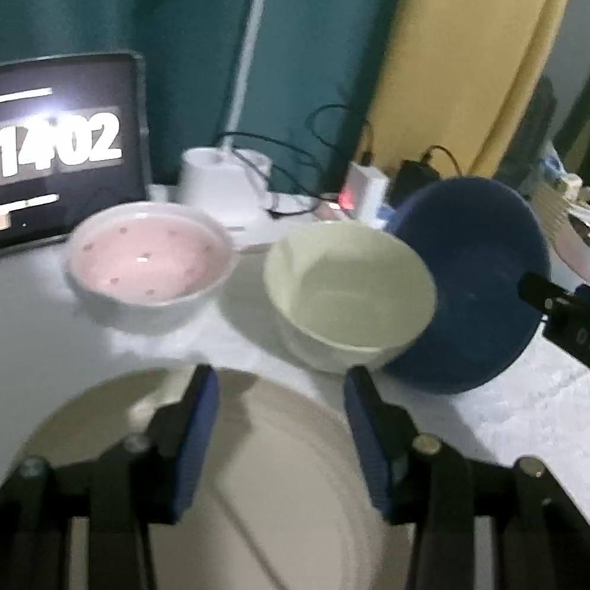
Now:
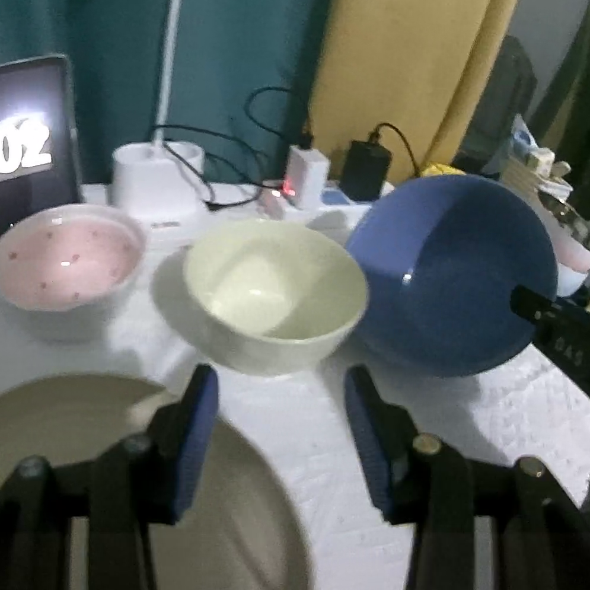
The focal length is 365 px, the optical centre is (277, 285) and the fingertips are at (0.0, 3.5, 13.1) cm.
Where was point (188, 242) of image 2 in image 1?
[256, 247]
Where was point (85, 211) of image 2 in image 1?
[163, 210]
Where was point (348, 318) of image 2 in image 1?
[416, 326]
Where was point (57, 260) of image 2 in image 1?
[132, 256]
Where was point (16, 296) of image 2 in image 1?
[89, 289]
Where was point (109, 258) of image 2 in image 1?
[186, 257]
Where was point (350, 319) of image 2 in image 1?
[417, 327]
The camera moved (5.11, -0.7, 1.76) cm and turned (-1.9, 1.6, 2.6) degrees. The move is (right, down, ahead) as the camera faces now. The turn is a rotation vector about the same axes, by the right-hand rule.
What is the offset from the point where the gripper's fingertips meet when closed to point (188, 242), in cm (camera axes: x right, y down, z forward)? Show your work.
In image 1: (256, 247)
Lens distortion: small
Without the rotation = (256, 247) rotated by (1.9, -1.6, -2.6) degrees = (244, 236)
Parallax in x = 244 - 188 = 56 px
Pixels from centre = 244 - 277 = -33 px
Depth = (focal length × move right - pixels from centre × move ahead) / parallax = (365 × 5.11 - (-33) × 1.76) / 56 = (1865.15 - (-58.08)) / 56 = 1923.23 / 56 = 34.3 cm
Right of the camera ≈ -8.6 cm
Down from the camera ≈ -4.2 cm
From the fingertips = (right, down, depth) - fingertips = (-8.6, -4.2, 34.3) - (0.0, 3.5, 13.1) = (-8.6, -7.7, 21.2) cm
Would the fingertips close on that exact spot? no
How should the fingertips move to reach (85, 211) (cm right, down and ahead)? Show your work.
In image 1: (163, 210)
Lens distortion: too large to triangulate
Depth by eye ≈ 26.4 cm
Right of the camera ≈ -15.6 cm
Down from the camera ≈ -6.0 cm
From the fingertips = (right, down, depth) - fingertips = (-15.6, -6.0, 26.4) - (0.0, 3.5, 13.1) = (-15.6, -9.5, 13.3) cm
Would the fingertips close on that exact spot? no
